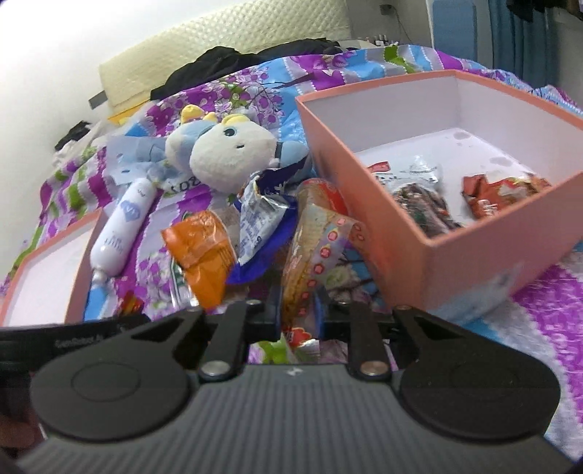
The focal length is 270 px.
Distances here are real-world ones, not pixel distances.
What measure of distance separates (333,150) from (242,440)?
227 millimetres

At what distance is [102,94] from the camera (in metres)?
1.477

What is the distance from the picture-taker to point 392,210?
135 millimetres

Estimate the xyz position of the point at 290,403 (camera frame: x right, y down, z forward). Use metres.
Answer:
(-0.001, 0.035, 0.045)

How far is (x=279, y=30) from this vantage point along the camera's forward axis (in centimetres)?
150.0

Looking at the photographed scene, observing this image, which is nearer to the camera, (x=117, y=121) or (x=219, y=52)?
(x=219, y=52)

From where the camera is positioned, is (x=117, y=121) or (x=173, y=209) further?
(x=117, y=121)

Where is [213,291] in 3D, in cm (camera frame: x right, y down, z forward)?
(-7.7, 6.2, 24.0)

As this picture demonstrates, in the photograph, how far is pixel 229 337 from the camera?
7.1cm

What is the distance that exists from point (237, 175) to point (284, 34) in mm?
1713

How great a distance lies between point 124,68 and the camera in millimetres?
1372

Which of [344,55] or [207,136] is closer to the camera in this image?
[207,136]

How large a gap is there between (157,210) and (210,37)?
1.629 metres

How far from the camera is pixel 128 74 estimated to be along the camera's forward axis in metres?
1.402

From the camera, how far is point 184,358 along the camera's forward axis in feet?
0.213

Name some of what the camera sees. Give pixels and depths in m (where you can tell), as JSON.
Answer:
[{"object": "box lid", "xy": [47, 284]}, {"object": "open box", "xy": [473, 255], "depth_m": 0.117}, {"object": "bedspread", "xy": [547, 302]}, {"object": "spray bottle", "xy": [120, 226], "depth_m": 0.360}, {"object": "plush toy", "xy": [226, 156], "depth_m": 0.341}]

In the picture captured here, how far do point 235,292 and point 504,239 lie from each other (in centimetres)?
23.6

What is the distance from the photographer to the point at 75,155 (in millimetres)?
825
